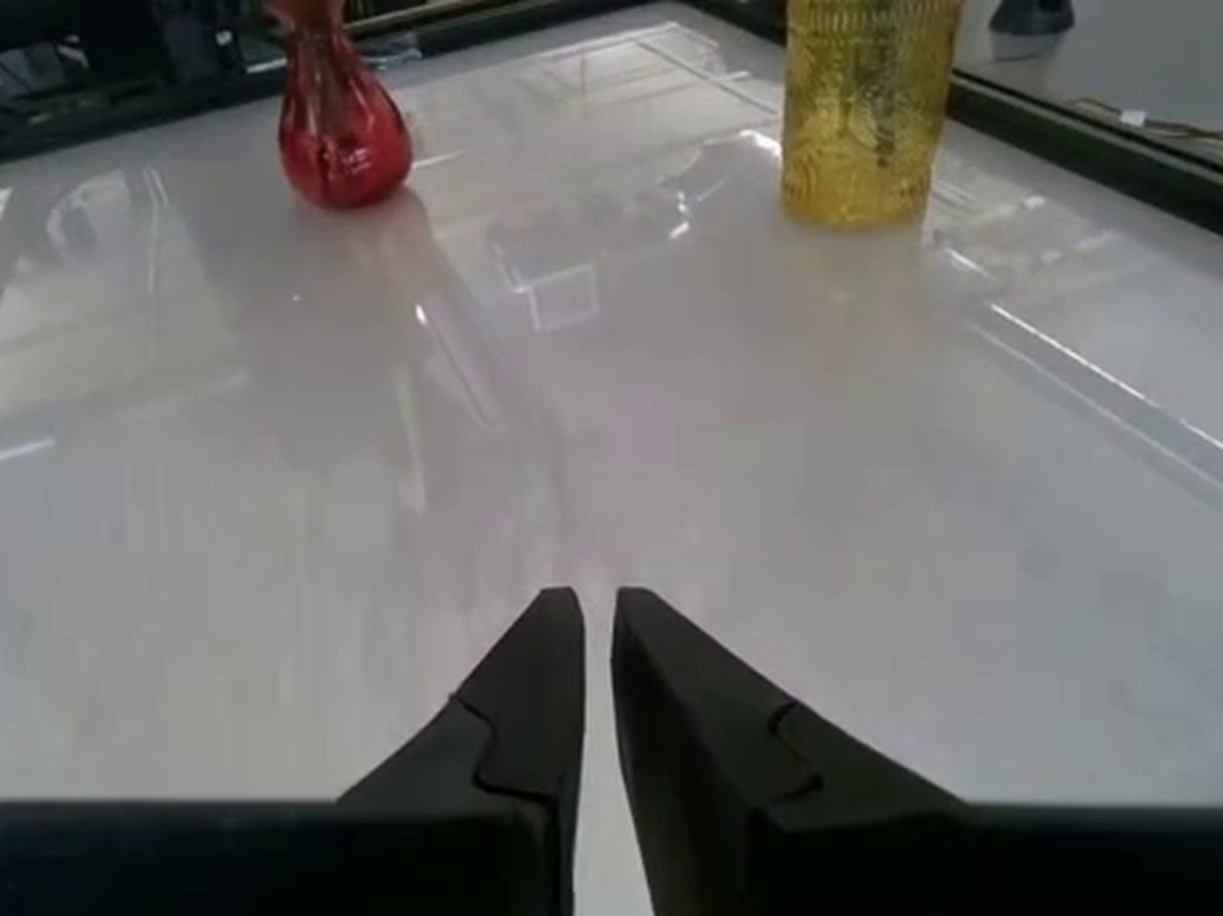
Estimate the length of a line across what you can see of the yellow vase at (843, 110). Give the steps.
Real size ≈ 6.0 cm
Opposite edges: (787, 108), (944, 115)
Size in pixels = √((944 − 787)² + (115 − 108)²) = 157 px
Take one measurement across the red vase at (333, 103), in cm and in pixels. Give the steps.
Real size ≈ 5.5 cm
Opposite edges: (282, 106), (391, 100)
Size in pixels = √((391 − 282)² + (106 − 100)²) = 109 px
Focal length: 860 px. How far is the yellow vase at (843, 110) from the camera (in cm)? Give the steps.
Depth = focal length × real size / size in pixels = 860 × 6.0 / 157 = 32.9 cm
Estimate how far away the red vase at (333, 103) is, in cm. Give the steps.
Depth = focal length × real size / size in pixels = 860 × 5.5 / 109 = 43.4 cm
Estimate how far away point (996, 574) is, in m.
0.223
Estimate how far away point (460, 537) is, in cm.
26.1
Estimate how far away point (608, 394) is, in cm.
30.5
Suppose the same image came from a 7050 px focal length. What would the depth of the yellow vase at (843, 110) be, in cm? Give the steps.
Depth = focal length × real size / size in pixels = 7050 × 6.0 / 157 = 269.4 cm
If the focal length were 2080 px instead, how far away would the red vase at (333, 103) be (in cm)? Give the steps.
Depth = focal length × real size / size in pixels = 2080 × 5.5 / 109 = 105.0 cm
